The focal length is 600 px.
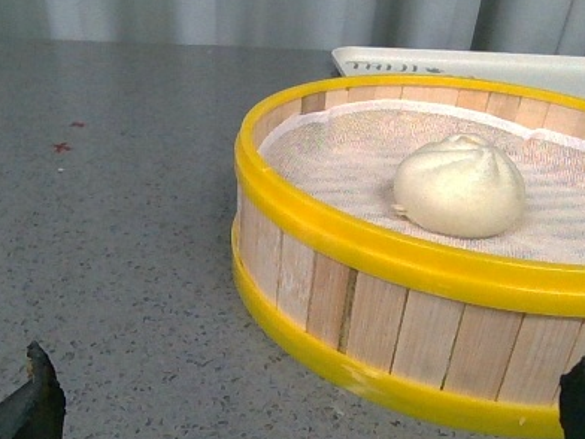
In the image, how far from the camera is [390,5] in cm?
74.5

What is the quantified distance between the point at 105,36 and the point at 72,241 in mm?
476

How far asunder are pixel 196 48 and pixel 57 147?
33.4 centimetres

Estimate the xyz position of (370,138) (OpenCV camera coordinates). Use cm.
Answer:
(4.6, -4.8, 36.2)

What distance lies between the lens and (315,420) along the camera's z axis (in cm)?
20.6

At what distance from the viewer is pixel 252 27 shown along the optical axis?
73.6 cm

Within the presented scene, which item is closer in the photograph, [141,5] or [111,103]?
[111,103]

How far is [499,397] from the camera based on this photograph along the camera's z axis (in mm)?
199

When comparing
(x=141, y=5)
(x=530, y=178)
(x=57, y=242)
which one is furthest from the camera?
(x=141, y=5)

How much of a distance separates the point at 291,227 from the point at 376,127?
0.17 metres

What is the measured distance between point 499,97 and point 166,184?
205 mm

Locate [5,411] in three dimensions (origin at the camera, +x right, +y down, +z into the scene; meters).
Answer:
(-0.041, 0.027, 0.080)

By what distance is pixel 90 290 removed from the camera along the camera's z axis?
26.2cm

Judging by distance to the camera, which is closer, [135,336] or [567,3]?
[135,336]

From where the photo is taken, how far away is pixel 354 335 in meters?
0.21

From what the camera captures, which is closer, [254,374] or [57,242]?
[254,374]

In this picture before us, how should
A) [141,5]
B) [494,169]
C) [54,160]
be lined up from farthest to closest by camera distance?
[141,5]
[54,160]
[494,169]

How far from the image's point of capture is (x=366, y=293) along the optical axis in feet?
0.66

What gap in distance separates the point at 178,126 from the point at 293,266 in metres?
0.27

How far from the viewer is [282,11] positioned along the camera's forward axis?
2.391 feet

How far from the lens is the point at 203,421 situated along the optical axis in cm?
20.1

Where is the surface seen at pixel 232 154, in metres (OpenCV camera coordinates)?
(-0.042, -0.044, 0.415)

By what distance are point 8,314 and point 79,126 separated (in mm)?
236
